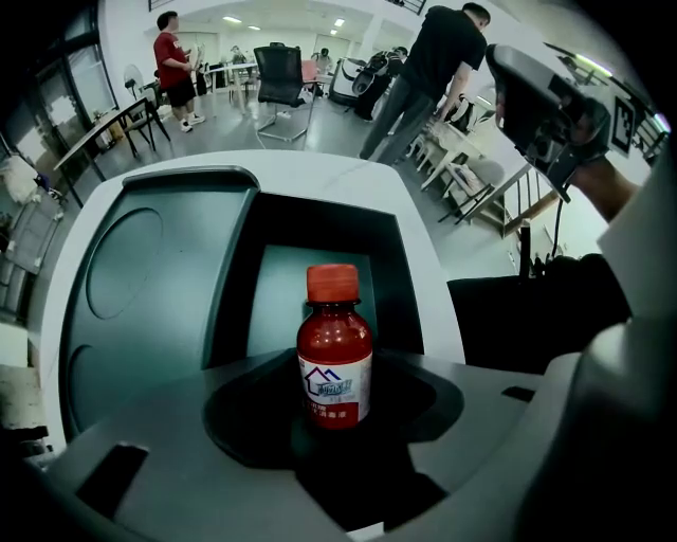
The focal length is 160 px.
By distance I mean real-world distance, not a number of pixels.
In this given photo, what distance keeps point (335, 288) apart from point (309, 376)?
0.172 ft

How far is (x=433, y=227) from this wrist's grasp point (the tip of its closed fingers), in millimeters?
1738

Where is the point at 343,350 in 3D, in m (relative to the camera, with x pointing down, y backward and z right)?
(0.040, -0.076, 0.004)

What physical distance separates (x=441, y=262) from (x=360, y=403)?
5.114 feet

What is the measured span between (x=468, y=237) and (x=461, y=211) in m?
0.349

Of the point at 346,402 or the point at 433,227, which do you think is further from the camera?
the point at 433,227

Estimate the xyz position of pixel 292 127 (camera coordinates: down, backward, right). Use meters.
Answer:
(-1.857, -1.608, -0.539)

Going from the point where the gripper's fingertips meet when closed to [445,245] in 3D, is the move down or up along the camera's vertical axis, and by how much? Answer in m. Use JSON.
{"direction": "up", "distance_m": 0.322}

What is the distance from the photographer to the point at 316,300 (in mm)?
85

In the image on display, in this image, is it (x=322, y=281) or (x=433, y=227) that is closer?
(x=322, y=281)

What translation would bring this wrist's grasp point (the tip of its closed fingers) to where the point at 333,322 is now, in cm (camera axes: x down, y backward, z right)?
(-2.7, 2.7, -0.8)

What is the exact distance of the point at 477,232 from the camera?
1.640 m

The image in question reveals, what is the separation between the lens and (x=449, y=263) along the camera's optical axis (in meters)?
1.317

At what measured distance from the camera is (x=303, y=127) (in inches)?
64.76

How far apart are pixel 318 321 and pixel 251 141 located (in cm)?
218.3

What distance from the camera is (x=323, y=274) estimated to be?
0.084m

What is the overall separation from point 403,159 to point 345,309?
2563mm

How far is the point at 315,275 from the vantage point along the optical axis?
8.6cm

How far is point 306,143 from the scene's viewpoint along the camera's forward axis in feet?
4.997

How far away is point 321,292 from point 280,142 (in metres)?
2.075

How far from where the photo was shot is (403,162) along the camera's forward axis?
1818 millimetres

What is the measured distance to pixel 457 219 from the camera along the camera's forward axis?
160.7 centimetres

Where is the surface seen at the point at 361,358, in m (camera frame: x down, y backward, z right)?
(0.046, -0.078, 0.014)

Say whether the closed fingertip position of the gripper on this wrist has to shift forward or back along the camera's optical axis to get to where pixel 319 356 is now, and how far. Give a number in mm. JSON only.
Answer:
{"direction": "back", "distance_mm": 33}
